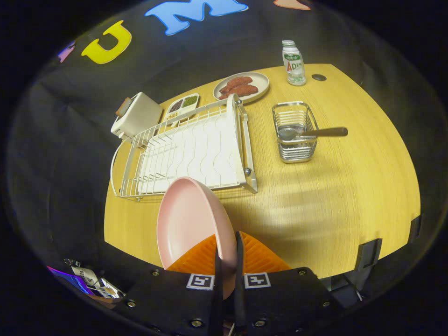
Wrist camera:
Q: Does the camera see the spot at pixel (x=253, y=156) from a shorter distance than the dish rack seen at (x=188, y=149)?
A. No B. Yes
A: B
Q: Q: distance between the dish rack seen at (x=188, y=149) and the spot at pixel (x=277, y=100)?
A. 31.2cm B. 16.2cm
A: A
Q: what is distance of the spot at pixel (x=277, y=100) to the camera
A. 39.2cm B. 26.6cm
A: A
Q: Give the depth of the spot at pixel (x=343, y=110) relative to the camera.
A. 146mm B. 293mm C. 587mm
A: B
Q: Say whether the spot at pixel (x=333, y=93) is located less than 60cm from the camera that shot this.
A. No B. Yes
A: B
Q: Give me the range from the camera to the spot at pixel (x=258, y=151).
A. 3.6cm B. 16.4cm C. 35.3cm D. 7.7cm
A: C
